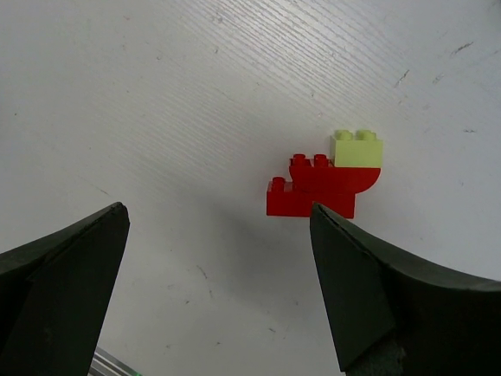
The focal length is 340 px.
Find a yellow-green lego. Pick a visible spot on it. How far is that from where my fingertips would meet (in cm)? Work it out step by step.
Where the fingertips would meet: pixel (218, 211), depth ≈ 14.9 cm
Yellow-green lego: pixel (360, 150), depth ≈ 23.5 cm
Ahead = object depth − fingertip depth = 23.5 − 14.9 = 8.6 cm
Right of the fingertips ≈ 9.5 cm
Down from the fingertips ≈ -3.2 cm
Total distance = √(ahead² + right² + down²) = √(8.6² + 9.5² + (-3.2)²) = 13.2 cm
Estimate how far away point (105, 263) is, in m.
0.125
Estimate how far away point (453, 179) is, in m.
0.259
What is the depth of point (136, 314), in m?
0.333
